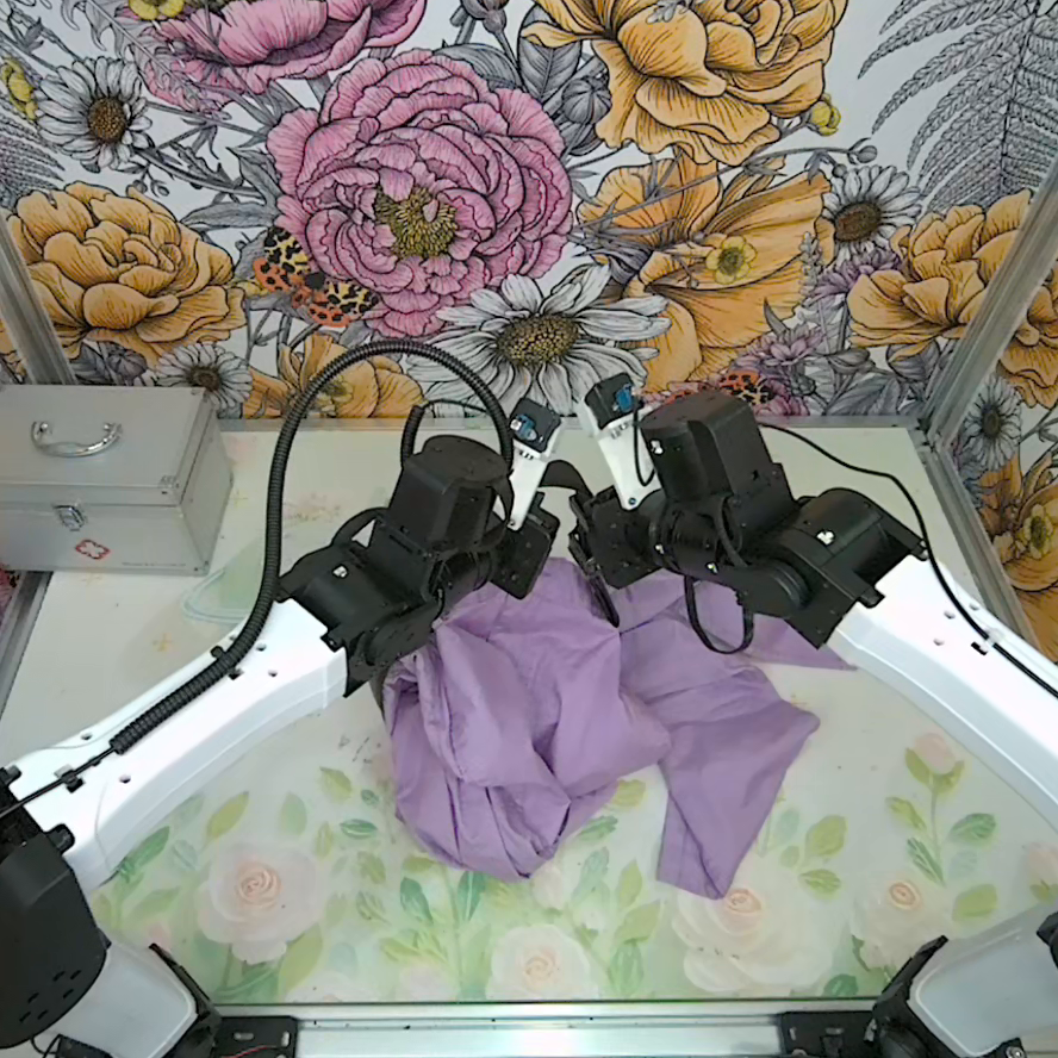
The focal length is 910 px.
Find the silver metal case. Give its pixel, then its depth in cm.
(92, 478), 97.0 cm
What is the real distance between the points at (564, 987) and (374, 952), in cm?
17.2
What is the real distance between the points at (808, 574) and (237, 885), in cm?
62.5
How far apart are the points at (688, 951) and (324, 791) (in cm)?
37.4
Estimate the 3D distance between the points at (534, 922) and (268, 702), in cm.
46.4
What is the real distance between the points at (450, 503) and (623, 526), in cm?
15.7
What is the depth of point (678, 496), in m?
0.576
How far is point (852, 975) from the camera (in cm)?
80.5
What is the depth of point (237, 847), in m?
0.879
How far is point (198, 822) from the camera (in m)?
0.894
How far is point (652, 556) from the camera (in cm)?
64.5
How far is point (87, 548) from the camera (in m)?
1.043
